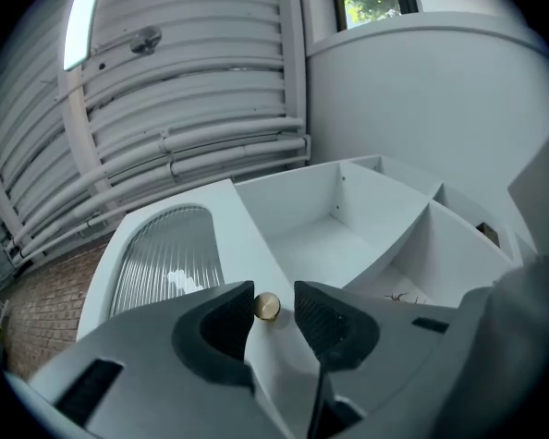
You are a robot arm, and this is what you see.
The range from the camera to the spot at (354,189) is 44.8 cm.
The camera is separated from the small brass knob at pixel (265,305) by 9.8 cm.
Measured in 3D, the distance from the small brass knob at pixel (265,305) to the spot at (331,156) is 120.1 cm.
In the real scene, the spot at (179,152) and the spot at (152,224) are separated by 77.0 cm, point to point.
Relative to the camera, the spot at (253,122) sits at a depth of 77.8 cm.
